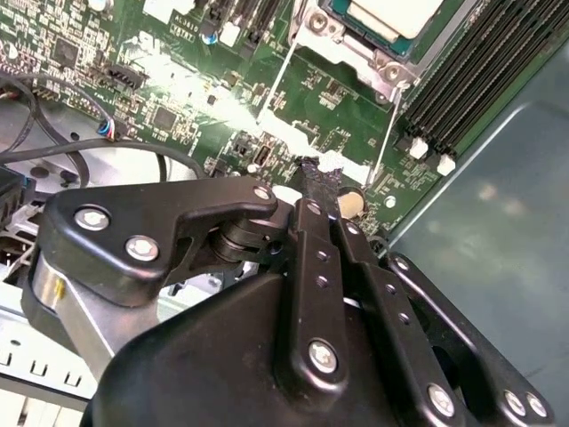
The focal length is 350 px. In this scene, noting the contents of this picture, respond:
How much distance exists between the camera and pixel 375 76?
0.593ft

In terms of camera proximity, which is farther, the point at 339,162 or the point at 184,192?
the point at 339,162

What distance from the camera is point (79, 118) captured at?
21.6cm

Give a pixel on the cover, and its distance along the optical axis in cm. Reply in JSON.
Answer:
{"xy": [351, 46], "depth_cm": 17.5}

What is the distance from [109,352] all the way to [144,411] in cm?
1.9

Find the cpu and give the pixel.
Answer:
(391, 13)

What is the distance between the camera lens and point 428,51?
7.05 inches

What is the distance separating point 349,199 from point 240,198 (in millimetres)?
128

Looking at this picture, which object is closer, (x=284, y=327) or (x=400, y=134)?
(x=284, y=327)

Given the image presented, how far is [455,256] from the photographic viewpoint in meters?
0.184

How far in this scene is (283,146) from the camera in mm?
211

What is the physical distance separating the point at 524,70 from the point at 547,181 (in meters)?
0.067

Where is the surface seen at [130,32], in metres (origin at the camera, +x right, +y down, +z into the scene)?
(-0.078, -0.092, 0.179)

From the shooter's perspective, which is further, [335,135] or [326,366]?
[335,135]

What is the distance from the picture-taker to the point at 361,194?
22.3 cm

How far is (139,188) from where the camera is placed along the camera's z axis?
0.087m

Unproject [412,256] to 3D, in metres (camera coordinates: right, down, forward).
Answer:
(0.079, 0.027, 0.215)

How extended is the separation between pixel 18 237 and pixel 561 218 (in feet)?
0.869

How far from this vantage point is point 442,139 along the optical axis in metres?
0.202
